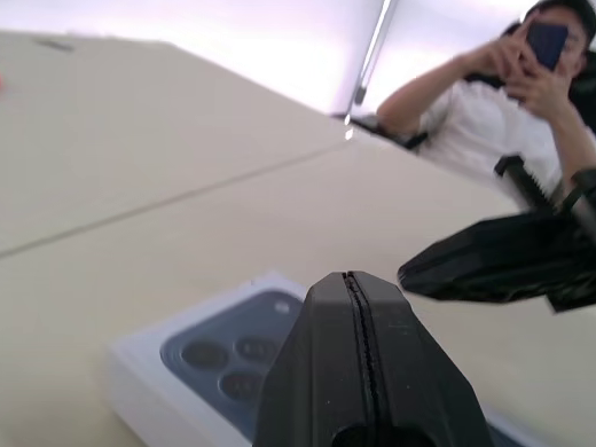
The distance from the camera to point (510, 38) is 896 mm.
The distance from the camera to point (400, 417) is 56 mm.
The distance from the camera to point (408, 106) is 988 mm.
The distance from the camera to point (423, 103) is 983 mm.
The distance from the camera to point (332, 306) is 75 mm.
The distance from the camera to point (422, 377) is 62 mm.
